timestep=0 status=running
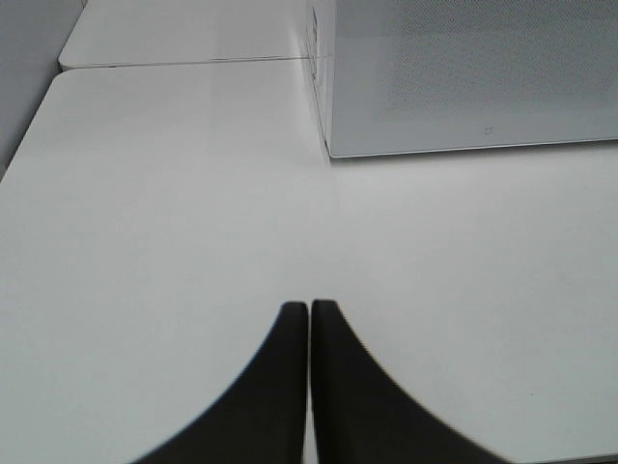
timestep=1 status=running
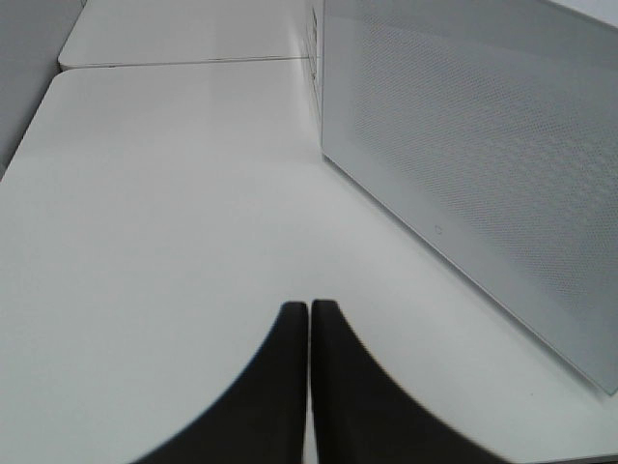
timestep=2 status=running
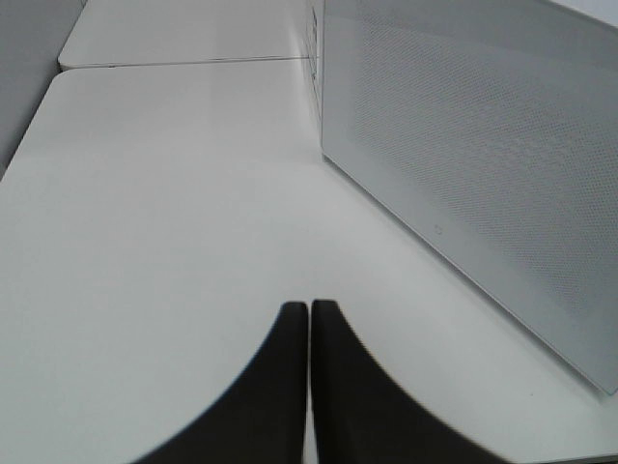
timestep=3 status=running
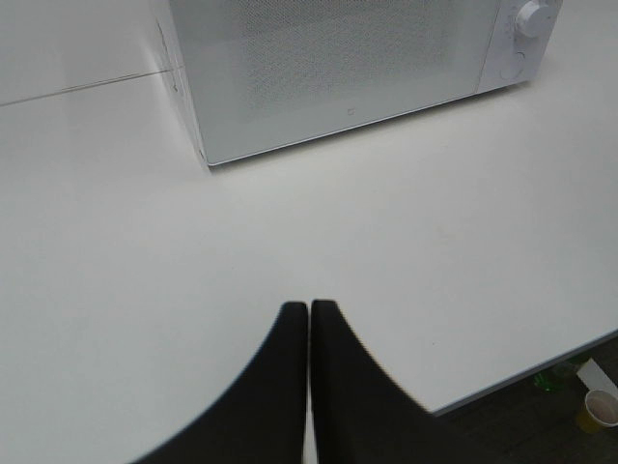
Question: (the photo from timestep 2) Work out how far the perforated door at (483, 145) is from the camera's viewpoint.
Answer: About 0.344 meters.

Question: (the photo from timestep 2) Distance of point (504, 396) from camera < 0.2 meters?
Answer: No.

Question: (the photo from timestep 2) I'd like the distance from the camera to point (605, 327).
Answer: About 0.324 meters.

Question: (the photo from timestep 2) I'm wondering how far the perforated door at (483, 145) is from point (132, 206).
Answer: About 0.349 meters.

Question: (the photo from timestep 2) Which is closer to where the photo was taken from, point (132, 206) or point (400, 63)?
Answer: Point (400, 63).

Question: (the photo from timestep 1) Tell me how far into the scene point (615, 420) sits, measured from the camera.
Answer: About 0.351 meters.

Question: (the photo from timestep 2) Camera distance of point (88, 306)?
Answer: About 0.418 meters.

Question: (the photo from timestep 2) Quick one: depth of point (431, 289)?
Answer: About 0.427 meters.

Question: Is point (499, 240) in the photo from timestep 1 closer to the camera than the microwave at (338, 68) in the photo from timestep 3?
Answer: Yes.

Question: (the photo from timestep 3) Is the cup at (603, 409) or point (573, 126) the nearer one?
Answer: Point (573, 126).

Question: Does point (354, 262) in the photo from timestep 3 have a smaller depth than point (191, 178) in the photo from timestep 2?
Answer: Yes.

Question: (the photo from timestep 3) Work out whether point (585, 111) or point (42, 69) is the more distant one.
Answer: Point (42, 69).

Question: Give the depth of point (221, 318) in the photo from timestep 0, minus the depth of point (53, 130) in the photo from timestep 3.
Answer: -0.188 meters.

